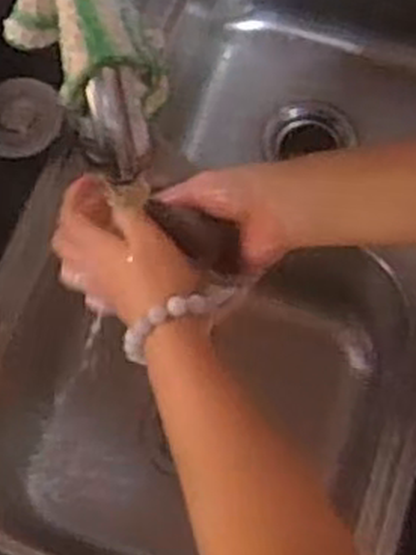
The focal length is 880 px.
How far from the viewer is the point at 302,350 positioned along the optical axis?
90.2 cm

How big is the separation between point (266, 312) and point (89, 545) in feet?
0.958

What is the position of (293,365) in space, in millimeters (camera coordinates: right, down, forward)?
(86, 90, 898)

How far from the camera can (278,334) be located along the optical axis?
91.1 centimetres

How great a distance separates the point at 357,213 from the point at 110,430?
452mm

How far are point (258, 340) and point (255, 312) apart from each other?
1.15 inches

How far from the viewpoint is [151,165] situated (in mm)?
820

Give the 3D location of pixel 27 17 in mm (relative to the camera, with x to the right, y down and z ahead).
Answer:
(-103, -149, 501)

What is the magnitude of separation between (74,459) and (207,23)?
0.514 meters

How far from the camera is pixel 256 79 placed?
3.485ft

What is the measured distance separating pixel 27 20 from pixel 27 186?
319mm

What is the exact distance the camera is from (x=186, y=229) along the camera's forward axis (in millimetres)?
616

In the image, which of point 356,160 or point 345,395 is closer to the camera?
point 356,160

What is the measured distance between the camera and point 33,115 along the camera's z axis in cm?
80.1

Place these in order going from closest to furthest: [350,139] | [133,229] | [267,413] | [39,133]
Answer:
[133,229] < [39,133] < [267,413] < [350,139]

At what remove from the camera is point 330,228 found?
0.573m

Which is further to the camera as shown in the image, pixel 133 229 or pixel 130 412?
pixel 130 412

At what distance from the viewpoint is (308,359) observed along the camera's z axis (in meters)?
0.899

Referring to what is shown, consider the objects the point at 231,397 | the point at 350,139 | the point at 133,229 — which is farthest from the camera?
the point at 350,139

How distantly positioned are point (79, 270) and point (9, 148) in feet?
0.726

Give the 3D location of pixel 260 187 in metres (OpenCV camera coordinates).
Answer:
(0.035, -0.060, 0.590)

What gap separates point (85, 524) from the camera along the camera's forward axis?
86.0 centimetres

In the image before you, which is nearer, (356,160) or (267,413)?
(356,160)
